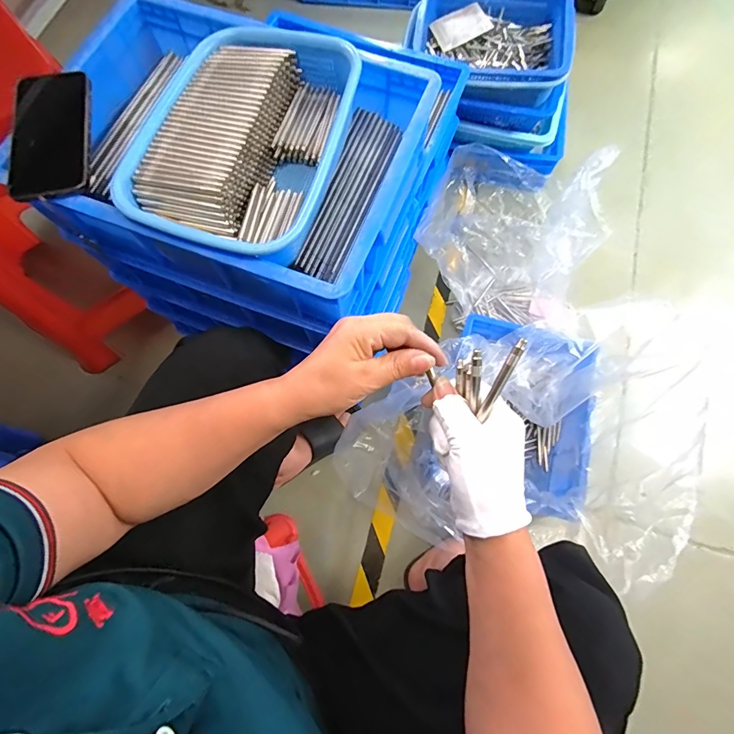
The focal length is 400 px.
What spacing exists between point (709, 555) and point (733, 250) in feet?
2.359

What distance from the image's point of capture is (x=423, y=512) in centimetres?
73.2

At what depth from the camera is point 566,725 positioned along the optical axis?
0.258 meters

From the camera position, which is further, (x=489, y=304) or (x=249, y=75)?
(x=489, y=304)

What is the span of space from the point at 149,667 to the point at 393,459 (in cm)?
62.5

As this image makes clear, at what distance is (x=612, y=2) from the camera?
119.7 centimetres

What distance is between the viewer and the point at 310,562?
2.489ft

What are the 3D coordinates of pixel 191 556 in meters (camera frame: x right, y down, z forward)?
(-0.178, 0.192, 0.409)

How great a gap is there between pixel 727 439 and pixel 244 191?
1049 mm

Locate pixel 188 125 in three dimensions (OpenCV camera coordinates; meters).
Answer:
(-0.195, -0.264, 0.440)

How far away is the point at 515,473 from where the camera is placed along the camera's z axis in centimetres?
30.3

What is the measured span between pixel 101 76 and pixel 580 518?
0.911 meters

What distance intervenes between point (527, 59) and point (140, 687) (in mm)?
1134

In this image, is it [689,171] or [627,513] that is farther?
[689,171]

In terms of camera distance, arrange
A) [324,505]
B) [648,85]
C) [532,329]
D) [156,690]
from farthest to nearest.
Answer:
[648,85] → [324,505] → [532,329] → [156,690]

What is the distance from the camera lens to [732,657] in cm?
85.7

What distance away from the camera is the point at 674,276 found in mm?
973

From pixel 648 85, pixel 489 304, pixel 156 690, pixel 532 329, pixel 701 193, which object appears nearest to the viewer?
pixel 156 690

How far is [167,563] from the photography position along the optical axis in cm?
38.9

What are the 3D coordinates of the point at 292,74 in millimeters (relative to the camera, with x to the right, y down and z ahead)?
(-89, -349, 480)

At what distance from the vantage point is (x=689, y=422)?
584mm

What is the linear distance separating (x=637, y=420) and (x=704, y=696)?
0.765 meters

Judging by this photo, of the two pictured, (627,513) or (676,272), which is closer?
(627,513)
